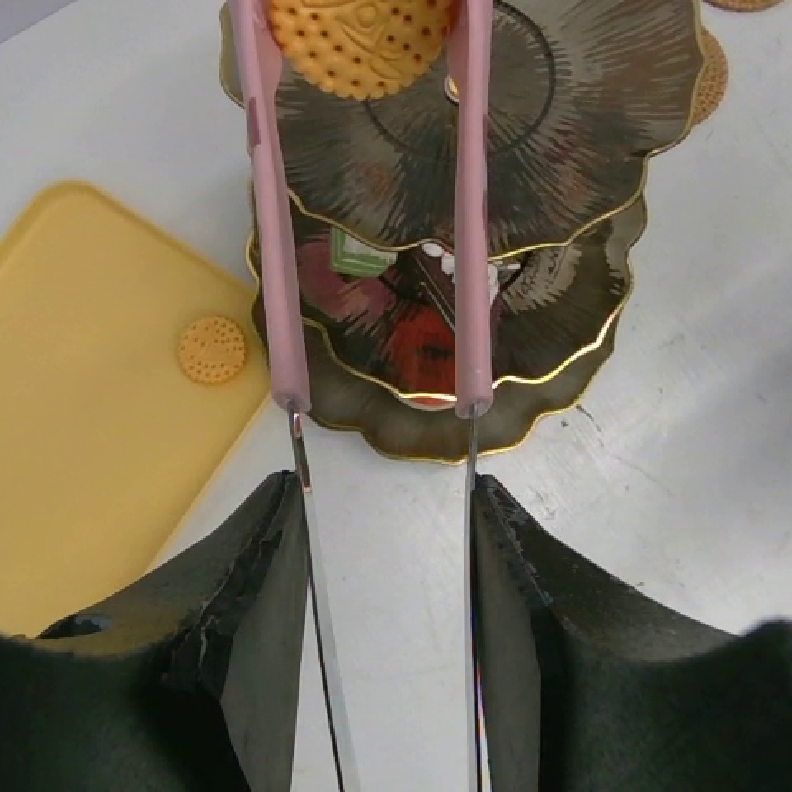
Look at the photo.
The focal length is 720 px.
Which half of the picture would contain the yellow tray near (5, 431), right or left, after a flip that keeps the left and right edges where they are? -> left
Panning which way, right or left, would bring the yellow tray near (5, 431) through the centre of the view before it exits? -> left
